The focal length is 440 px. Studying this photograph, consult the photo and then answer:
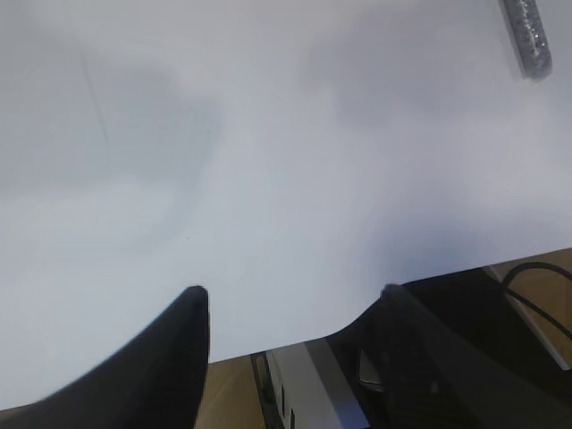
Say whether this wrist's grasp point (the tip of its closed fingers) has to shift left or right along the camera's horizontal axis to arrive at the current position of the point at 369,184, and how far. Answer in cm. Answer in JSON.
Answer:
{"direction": "right", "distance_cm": 4.7}

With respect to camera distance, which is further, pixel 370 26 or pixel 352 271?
pixel 352 271

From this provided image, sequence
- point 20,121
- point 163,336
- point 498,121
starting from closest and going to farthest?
1. point 163,336
2. point 20,121
3. point 498,121

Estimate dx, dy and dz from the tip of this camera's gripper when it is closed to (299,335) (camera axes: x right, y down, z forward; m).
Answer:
(0.006, 0.053, 0.153)

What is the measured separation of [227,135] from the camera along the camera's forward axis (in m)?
0.239

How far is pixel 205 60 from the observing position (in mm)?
229

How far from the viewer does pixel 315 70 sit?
9.42 inches

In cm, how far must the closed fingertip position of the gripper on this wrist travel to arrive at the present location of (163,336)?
4.1

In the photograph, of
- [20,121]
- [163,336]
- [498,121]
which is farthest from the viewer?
[498,121]

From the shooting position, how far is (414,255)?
27.4cm

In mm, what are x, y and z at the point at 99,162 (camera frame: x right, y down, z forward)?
(-98, -19, 232)

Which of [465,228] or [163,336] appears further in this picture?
[465,228]

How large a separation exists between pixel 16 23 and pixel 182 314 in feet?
0.623

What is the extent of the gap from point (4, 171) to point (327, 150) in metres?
0.169

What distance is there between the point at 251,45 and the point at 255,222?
9.6cm

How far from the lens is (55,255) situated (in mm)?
238

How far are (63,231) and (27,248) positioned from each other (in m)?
0.020

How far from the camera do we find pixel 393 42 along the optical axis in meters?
0.243

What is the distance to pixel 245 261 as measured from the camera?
25.7cm

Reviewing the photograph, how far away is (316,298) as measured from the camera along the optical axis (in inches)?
10.60

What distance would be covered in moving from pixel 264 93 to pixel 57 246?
13.8cm

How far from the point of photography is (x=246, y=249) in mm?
255

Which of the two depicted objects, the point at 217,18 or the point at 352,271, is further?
the point at 352,271

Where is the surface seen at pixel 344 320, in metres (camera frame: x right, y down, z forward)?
(0.037, 0.076, 0.276)

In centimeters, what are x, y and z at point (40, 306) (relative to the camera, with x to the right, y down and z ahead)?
(-13.4, 5.8, 24.3)

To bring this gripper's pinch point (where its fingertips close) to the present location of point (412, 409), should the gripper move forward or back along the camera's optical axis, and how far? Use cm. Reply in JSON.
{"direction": "back", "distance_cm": 2.7}
